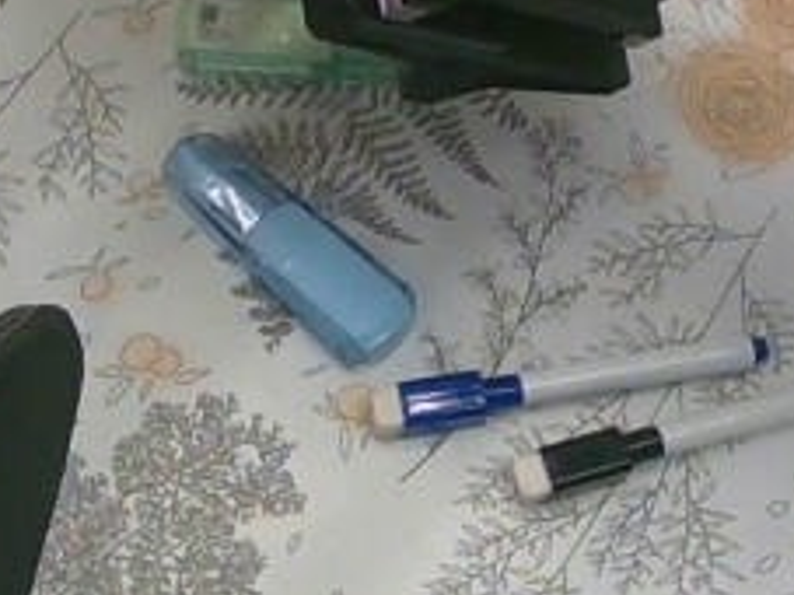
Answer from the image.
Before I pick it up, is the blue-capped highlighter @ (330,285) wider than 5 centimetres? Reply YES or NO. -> NO
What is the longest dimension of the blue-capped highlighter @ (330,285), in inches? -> 3.4 inches
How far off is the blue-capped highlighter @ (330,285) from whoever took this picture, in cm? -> 37.3 centimetres
